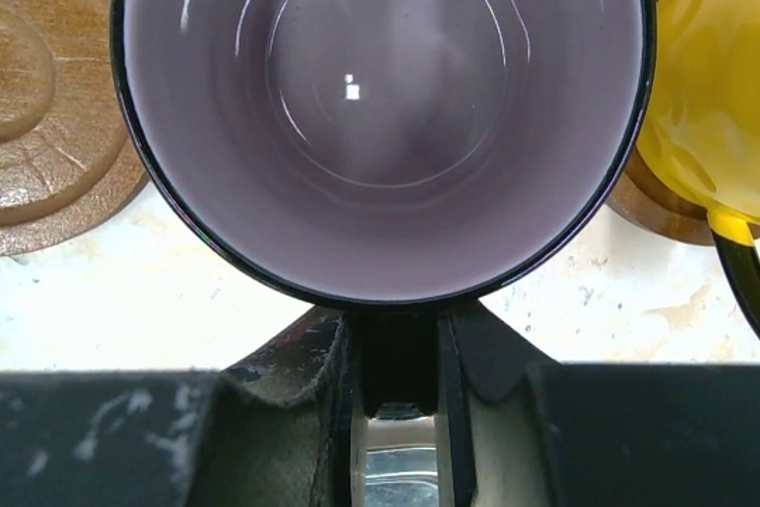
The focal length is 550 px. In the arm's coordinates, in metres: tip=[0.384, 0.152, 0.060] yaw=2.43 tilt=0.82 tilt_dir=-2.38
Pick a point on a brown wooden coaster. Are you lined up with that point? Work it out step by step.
Brown wooden coaster: at (57, 165)
Where the gripper would land, going straight down: (407, 269)
Error right in the picture: about -0.105 m
Error up in the picture: about 0.027 m
Picture right, in the arm's axes = (cos(yaw), sin(yaw)) = (cos(2.43), sin(2.43)) = (-0.757, 0.653)
Picture up, in the arm's axes = (-sin(yaw), cos(yaw)) = (-0.653, -0.757)
Move = error right * picture right + error up * picture up = -0.105 * (-0.757, 0.653) + 0.027 * (-0.653, -0.757) = (0.062, -0.089) m
Target = tip + move = (0.384, 0.152) + (0.062, -0.089) = (0.446, 0.063) m
Length of the move = sqrt(0.062^2 + (-0.089)^2) = 0.108 m
Lined up (within 0.02 m)? 0.108 >= 0.02, so no
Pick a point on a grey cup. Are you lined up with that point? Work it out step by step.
Grey cup: at (382, 52)
Where the gripper would land, going straight down: (407, 269)
Error right in the picture: about -0.008 m
Error up in the picture: about 0.055 m
Picture right, in the arm's axes = (cos(yaw), sin(yaw)) = (cos(2.43), sin(2.43)) = (-0.757, 0.653)
Picture up, in the arm's axes = (-sin(yaw), cos(yaw)) = (-0.653, -0.757)
Move = error right * picture right + error up * picture up = -0.008 * (-0.757, 0.653) + 0.055 * (-0.653, -0.757) = (-0.030, -0.047) m
Target = tip + move = (0.384, 0.152) + (-0.030, -0.047) = (0.354, 0.105) m
Length of the move = sqrt((-0.030)^2 + (-0.047)^2) = 0.056 m
Lined up (within 0.02 m)? 0.056 >= 0.02, so no
